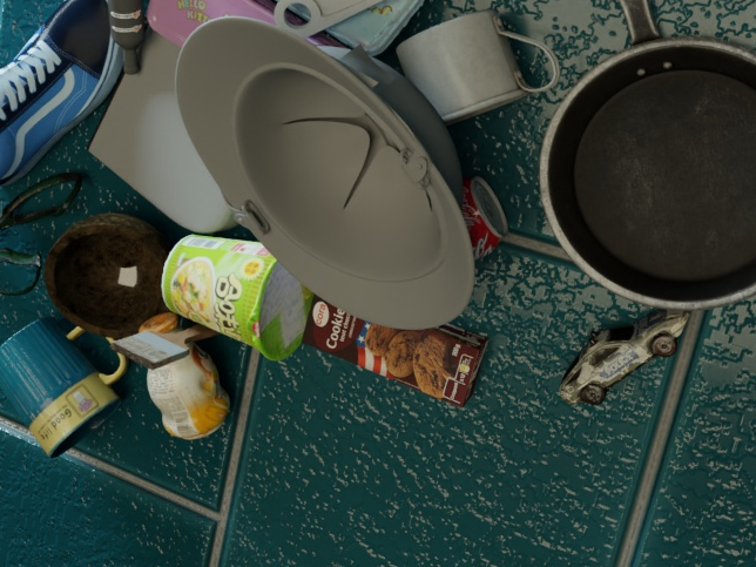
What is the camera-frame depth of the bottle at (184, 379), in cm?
94.5
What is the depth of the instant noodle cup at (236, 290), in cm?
90.8
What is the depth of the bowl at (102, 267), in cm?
96.8
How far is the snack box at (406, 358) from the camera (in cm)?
87.9
